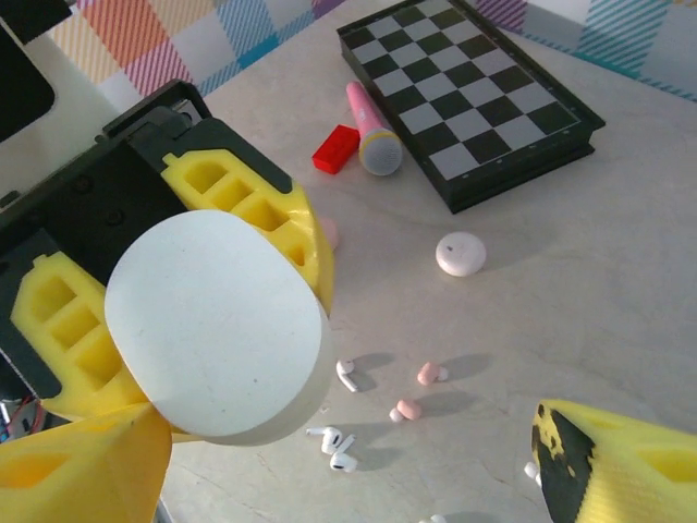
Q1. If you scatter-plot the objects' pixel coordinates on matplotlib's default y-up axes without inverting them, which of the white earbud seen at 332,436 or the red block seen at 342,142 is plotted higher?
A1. The white earbud.

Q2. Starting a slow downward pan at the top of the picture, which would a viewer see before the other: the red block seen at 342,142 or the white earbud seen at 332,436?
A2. The red block.

